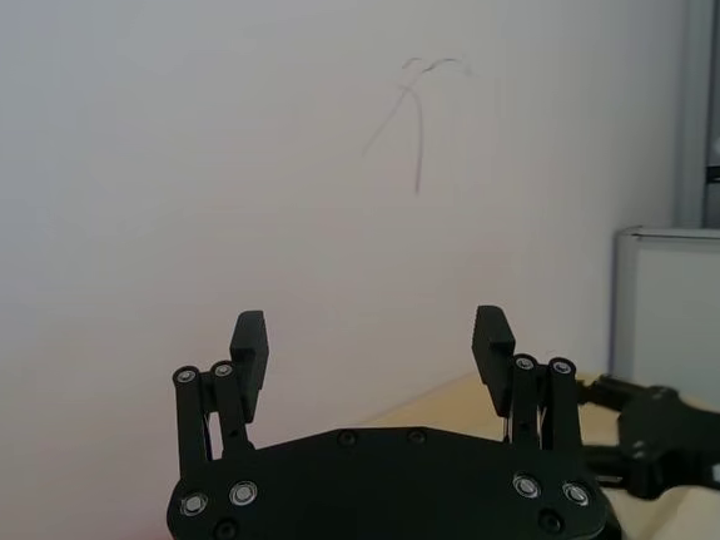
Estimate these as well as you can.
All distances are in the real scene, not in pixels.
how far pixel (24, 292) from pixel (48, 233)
Around 1.5 inches
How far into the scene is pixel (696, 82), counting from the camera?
Around 33.4 inches
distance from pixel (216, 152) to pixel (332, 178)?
Around 4.2 inches
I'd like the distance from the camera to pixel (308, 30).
Around 15.0 inches
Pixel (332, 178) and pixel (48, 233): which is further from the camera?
Pixel (332, 178)
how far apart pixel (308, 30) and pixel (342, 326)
Around 10.2 inches
